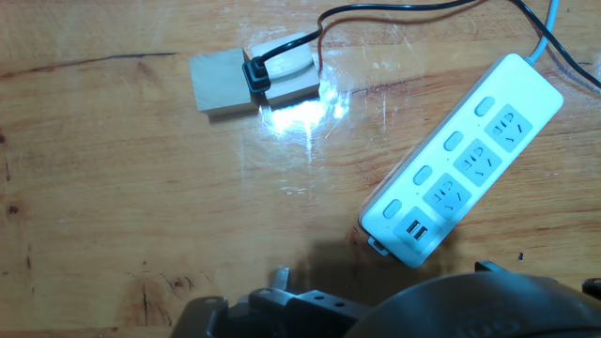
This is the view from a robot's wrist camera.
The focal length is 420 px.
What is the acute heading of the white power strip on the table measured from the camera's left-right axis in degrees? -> 49°
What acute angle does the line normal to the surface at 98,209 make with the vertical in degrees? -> 0°
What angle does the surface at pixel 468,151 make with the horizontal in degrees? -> 1°
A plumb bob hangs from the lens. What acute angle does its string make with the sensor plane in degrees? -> 89°
